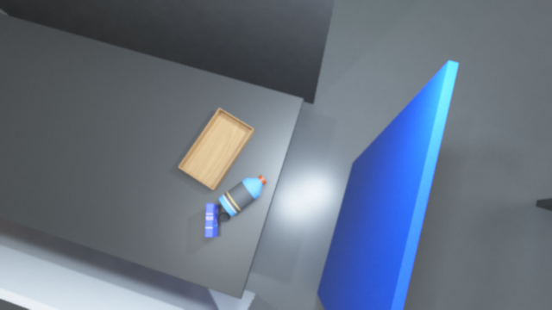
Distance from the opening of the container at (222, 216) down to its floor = 20 millimeters
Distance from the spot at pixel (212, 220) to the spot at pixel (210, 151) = 235 millimeters
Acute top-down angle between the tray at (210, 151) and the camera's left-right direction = 58°
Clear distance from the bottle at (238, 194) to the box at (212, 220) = 20 millimeters
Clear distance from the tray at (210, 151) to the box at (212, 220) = 46 millimeters
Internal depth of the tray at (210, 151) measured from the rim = 32 millimeters
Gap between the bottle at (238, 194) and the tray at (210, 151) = 32 millimeters
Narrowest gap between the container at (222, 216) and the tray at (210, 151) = 72 millimeters
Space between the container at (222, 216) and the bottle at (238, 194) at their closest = 9 millimeters
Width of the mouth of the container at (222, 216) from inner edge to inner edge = 29 millimeters
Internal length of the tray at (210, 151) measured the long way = 224 millimeters
